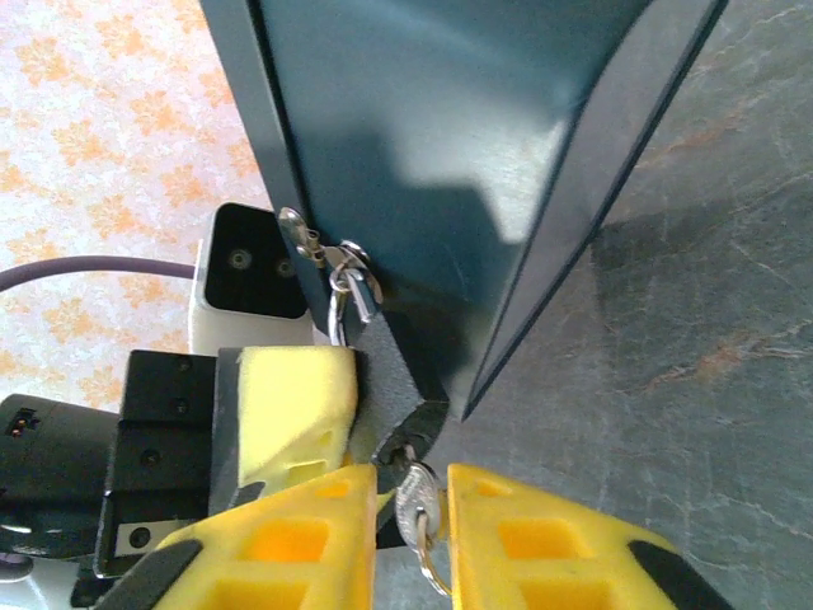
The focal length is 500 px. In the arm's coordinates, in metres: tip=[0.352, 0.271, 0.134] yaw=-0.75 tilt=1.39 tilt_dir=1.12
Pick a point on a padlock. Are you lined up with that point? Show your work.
Padlock: at (404, 381)
Spot straight below the gripper: (771, 579)
Error right in the picture ~ 0.006 m (measured parallel to the ground, though from here the point appears left of the landing spot)
Error up in the picture ~ 0.019 m
Picture right, in the arm's axes = (cos(yaw), sin(yaw)) = (cos(-0.75), sin(-0.75)) = (0.732, -0.682)
Picture up, in the arm's axes = (-sin(yaw), cos(yaw)) = (0.682, 0.732)
Move = error right * picture right + error up * picture up = 0.006 * (0.732, -0.682) + 0.019 * (0.682, 0.732) = (0.017, 0.010) m
Target = tip + move = (0.352, 0.271) + (0.017, 0.010) = (0.369, 0.281) m
Distance to move = sqrt(0.017**2 + 0.010**2) = 0.01972 m
Lined up (within 0.02 m)? 0.01972 < 0.02, so yes
